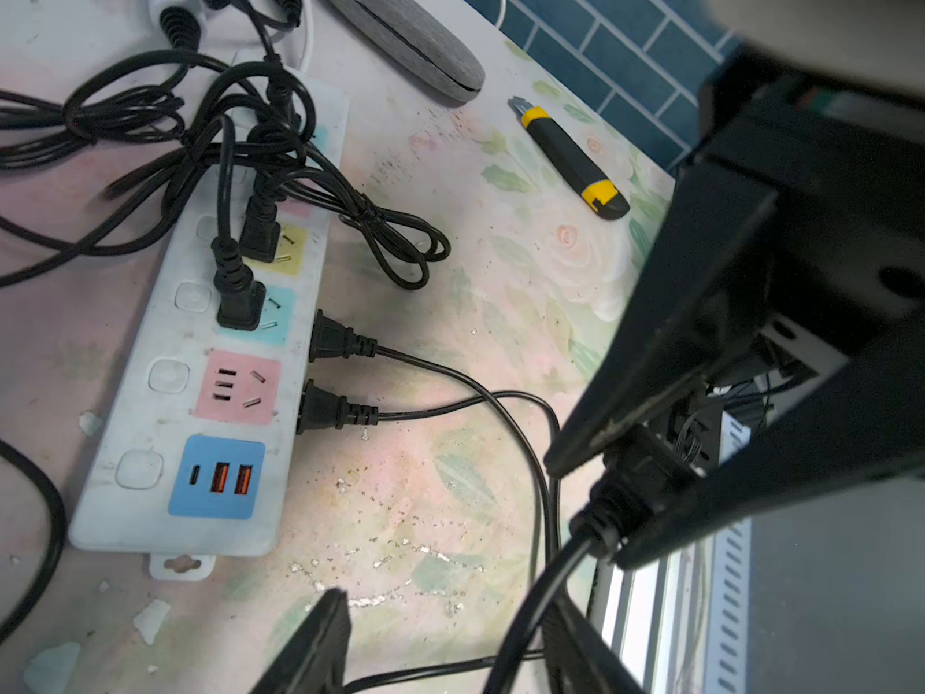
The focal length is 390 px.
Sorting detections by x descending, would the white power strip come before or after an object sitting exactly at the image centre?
after
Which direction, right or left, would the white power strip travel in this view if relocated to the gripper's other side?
right
